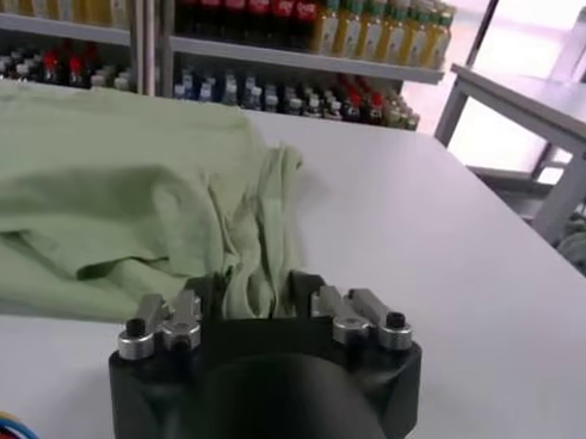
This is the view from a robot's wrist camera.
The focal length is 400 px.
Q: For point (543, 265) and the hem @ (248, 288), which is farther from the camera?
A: point (543, 265)
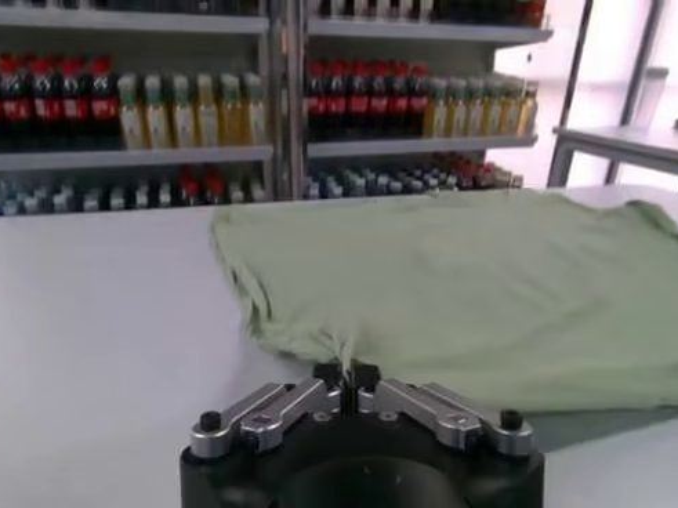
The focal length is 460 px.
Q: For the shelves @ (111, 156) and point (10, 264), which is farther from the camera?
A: shelves @ (111, 156)
